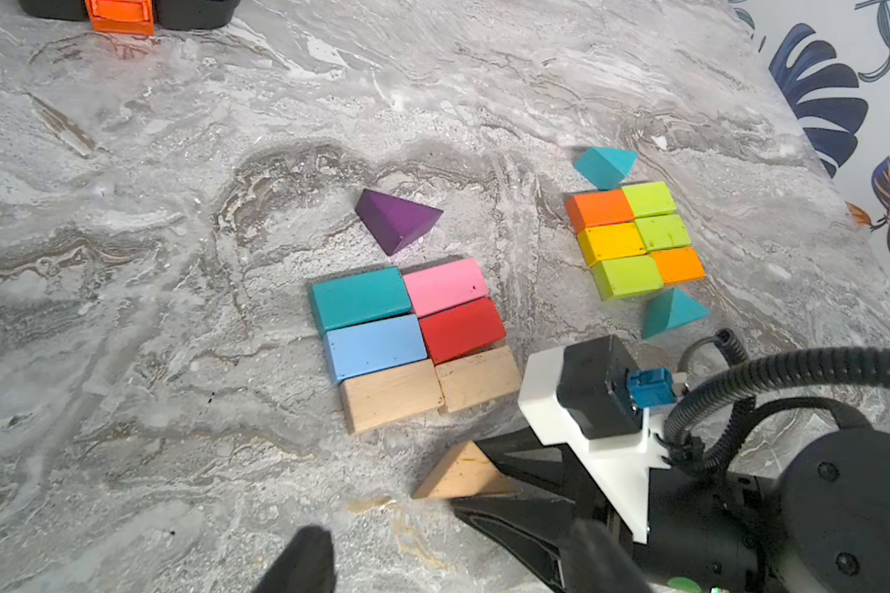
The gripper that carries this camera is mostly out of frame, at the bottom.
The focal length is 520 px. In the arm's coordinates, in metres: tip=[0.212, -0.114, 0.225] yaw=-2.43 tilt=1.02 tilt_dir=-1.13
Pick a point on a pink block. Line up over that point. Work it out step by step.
Pink block: pixel (443, 286)
Where the gripper would land: (290, 558)
Error right in the image ≈ 0.078 m
Error up in the image ≈ 0.156 m
Image right, in the arm's axes = (cos(yaw), sin(yaw)) = (cos(-2.43), sin(-2.43)) = (-0.757, -0.653)
Image up, in the arm's axes = (-sin(yaw), cos(yaw)) = (0.653, -0.757)
Move = error right × image right + error up × image up = 0.078 × (-0.757, -0.653) + 0.156 × (0.653, -0.757) = (0.043, -0.169) m
Target = tip + move = (0.212, -0.114) + (0.043, -0.169) = (0.255, -0.283) m
Distance to move = √(0.043² + (-0.169)²) = 0.174 m
Lined up before moving (within 0.02 m)? 0.174 ≥ 0.02, so no
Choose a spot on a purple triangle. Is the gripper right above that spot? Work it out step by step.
Purple triangle: pixel (397, 219)
Where the gripper would land: (290, 558)
Error right in the image ≈ 0.043 m
Error up in the image ≈ 0.200 m
Image right, in the arm's axes = (cos(yaw), sin(yaw)) = (cos(-2.43), sin(-2.43)) = (-0.757, -0.653)
Image up, in the arm's axes = (-sin(yaw), cos(yaw)) = (0.653, -0.757)
Move = error right × image right + error up × image up = 0.043 × (-0.757, -0.653) + 0.200 × (0.653, -0.757) = (0.098, -0.179) m
Target = tip + move = (0.212, -0.114) + (0.098, -0.179) = (0.310, -0.293) m
Distance to move = √(0.098² + (-0.179)²) = 0.204 m
Lined up (within 0.02 m)? 0.204 ≥ 0.02, so no
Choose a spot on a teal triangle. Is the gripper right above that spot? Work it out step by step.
Teal triangle: pixel (673, 309)
Where the gripper would land: (290, 558)
Error right in the image ≈ 0.277 m
Error up in the image ≈ 0.168 m
Image right, in the arm's axes = (cos(yaw), sin(yaw)) = (cos(-2.43), sin(-2.43)) = (-0.757, -0.653)
Image up, in the arm's axes = (-sin(yaw), cos(yaw)) = (0.653, -0.757)
Move = error right × image right + error up × image up = 0.277 × (-0.757, -0.653) + 0.168 × (0.653, -0.757) = (-0.100, -0.308) m
Target = tip + move = (0.212, -0.114) + (-0.100, -0.308) = (0.112, -0.422) m
Distance to move = √((-0.100)² + (-0.308)²) = 0.324 m
Lined up (within 0.02 m)? 0.324 ≥ 0.02, so no
